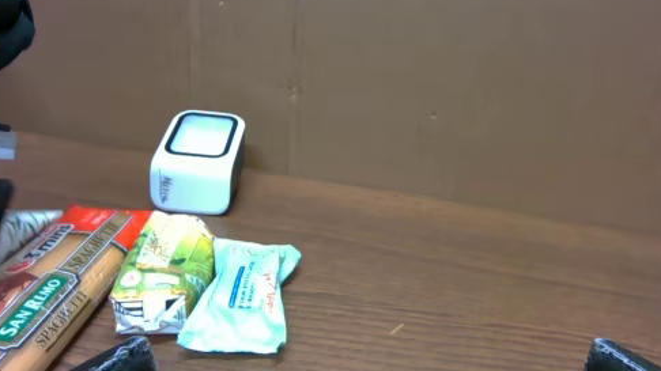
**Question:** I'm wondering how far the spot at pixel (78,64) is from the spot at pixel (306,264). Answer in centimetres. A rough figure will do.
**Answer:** about 47 centimetres

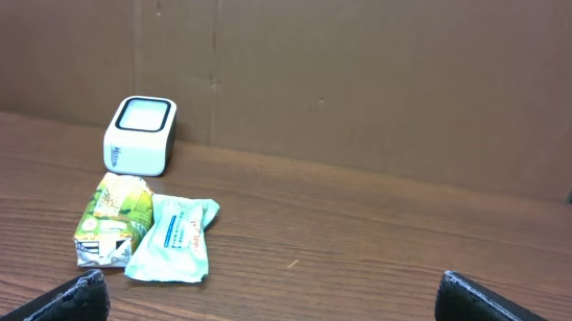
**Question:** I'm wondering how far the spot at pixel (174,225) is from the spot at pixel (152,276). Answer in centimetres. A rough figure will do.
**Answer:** about 6 centimetres

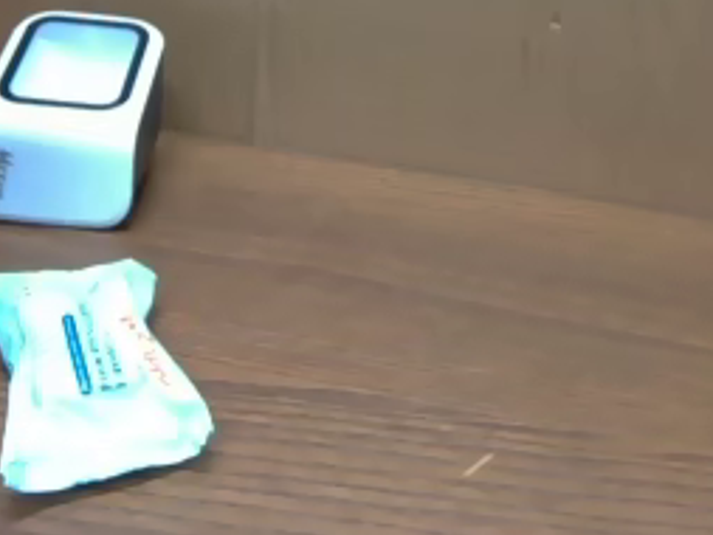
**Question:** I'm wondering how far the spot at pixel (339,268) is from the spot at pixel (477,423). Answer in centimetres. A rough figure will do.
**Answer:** about 14 centimetres

